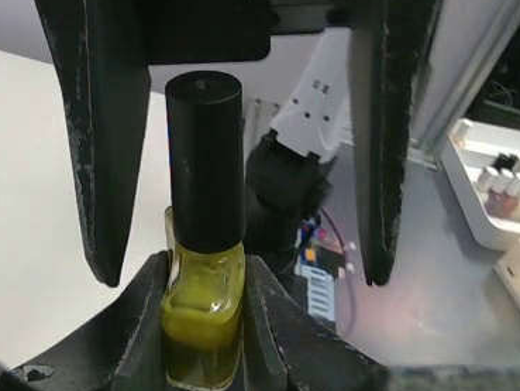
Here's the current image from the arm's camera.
[request] For my lab report, what is the width of the black cap? (Unit: centimetres)
[reply] ~1.4 centimeters
[request] How long do you think the yellow bottle seen at <202, 301> is? (Unit: centimetres)
[reply] ~6.7 centimeters
[request] Before I pick it up, is the yellow bottle seen at <202, 301> wider than 3 centimeters?
[reply] no
[request] What is the direct line distance between the black cap seen at <202, 99> and the small polish bottle seen at <496, 194>? (Unit: centimetres)
[reply] ~77.1 centimeters
[request] Along whichever side is longest, how long is the black cap? (Unit: centimetres)
[reply] ~3.7 centimeters
[request] Camera-to-black cap range? (Unit: centimetres)
[reply] ~10.1 centimeters
